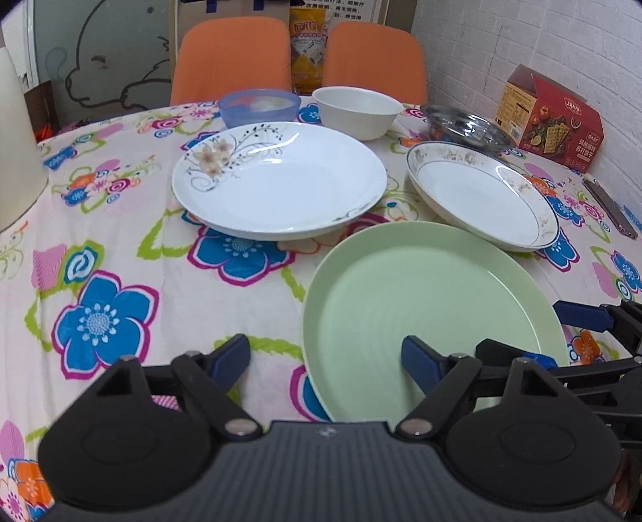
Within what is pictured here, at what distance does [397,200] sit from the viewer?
0.880ft

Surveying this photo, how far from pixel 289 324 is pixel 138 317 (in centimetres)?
9.7

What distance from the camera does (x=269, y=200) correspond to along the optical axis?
241 mm

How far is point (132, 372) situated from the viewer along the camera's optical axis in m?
0.074

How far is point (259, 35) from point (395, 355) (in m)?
0.891

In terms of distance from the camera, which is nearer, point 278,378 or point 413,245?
point 278,378

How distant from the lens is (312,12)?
911 millimetres

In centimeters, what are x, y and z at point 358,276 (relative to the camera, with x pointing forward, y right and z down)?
(19.8, 1.8, 0.7)

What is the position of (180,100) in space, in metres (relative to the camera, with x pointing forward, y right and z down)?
(0.700, -0.444, -0.488)

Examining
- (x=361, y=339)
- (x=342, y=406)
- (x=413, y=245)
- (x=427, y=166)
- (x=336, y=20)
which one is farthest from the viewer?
(x=336, y=20)

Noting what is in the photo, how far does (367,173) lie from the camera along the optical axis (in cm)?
25.1

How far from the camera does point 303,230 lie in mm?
179

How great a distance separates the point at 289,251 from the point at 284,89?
72.2 cm

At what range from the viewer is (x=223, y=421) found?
0.200 feet

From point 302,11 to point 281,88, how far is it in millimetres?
577

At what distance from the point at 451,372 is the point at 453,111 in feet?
1.378

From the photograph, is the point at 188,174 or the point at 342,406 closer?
the point at 342,406

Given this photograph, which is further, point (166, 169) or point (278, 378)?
point (166, 169)

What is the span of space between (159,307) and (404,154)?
30.7cm

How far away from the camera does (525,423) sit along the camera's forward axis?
0.052 meters

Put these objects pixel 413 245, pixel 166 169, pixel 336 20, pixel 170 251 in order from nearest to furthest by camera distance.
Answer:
1. pixel 170 251
2. pixel 413 245
3. pixel 166 169
4. pixel 336 20

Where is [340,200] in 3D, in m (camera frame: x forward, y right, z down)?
(0.251, 0.008, -0.056)

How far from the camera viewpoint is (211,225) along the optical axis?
181 millimetres
